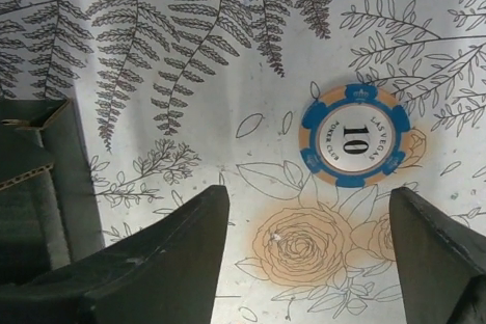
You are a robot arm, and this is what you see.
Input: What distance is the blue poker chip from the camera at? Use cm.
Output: About 15.7 cm.
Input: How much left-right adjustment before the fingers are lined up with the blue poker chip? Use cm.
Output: 1.7 cm to the right to line up with the blue poker chip.
